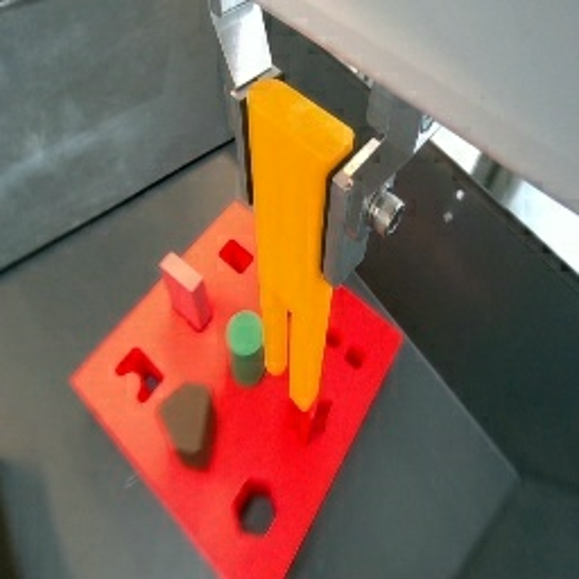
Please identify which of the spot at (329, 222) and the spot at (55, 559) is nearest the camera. The spot at (329, 222).
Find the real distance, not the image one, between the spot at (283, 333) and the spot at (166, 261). 17 cm.
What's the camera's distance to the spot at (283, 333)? 21 cm.
